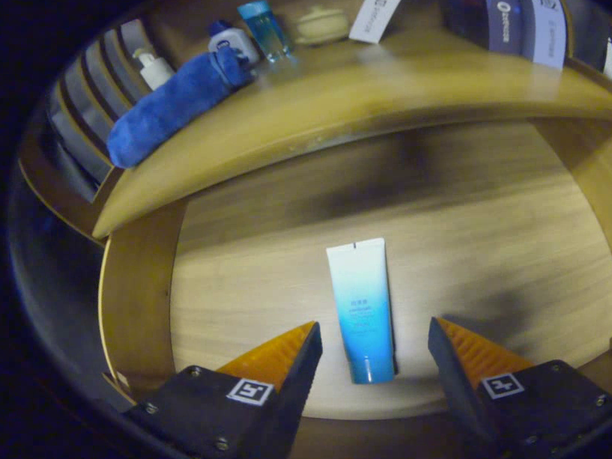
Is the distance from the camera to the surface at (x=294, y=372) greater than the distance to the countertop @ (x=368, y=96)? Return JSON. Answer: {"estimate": false}
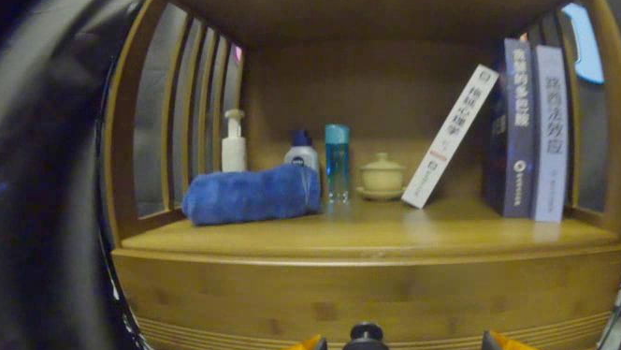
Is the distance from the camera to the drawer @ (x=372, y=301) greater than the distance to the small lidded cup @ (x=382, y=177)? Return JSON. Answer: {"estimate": false}
